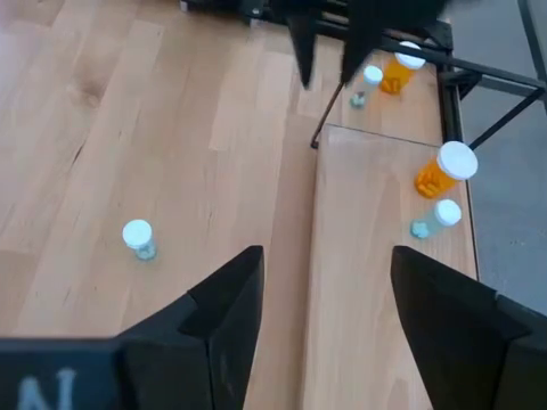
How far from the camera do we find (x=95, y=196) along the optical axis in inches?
16.71

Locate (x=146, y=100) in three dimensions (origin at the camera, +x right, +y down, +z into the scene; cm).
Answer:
(-16.5, -13.7, 48.4)

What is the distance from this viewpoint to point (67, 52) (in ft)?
1.614

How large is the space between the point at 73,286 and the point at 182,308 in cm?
37.2

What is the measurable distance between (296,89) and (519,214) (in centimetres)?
148.5

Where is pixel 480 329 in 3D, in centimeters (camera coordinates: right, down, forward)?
(3.7, 2.2, 6.3)

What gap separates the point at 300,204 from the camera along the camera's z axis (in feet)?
1.524

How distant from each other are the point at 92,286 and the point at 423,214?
1.245 feet

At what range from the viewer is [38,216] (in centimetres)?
40.5

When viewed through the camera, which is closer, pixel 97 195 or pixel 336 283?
pixel 336 283

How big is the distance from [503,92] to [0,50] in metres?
2.102

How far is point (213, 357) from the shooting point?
0.064 meters

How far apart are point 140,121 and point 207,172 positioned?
0.110m

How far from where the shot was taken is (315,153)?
19.66 inches

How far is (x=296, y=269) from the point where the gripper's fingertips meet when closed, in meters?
0.327

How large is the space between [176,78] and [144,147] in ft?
0.385

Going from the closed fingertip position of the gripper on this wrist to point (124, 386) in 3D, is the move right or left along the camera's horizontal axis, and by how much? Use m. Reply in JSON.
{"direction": "left", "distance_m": 0.030}

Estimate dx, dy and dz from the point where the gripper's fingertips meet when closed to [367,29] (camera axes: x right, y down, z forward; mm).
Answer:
(48, -136, 133)

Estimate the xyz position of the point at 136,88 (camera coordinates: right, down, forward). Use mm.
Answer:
(-181, -154, 489)

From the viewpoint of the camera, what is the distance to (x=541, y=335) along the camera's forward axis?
0.057 meters

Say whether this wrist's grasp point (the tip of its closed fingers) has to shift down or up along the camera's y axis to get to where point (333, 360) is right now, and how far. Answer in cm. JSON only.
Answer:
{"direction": "down", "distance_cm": 13.3}

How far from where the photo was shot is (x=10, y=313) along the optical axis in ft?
1.196

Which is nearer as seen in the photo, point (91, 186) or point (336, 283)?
point (336, 283)

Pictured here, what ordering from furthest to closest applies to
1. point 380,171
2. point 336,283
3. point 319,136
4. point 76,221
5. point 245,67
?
point 245,67 > point 319,136 > point 380,171 > point 76,221 > point 336,283

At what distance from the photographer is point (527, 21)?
2142 mm

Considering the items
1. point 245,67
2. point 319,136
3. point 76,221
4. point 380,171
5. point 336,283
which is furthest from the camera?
point 245,67

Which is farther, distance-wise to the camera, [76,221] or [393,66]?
[393,66]
